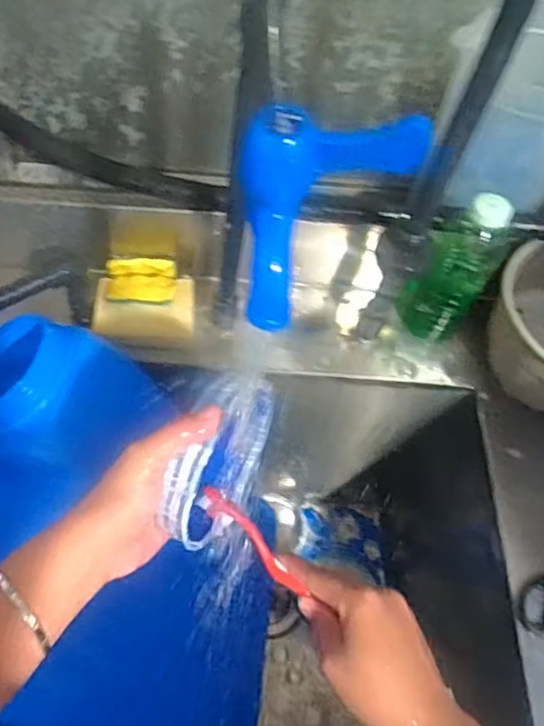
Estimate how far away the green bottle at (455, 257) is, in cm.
60.6
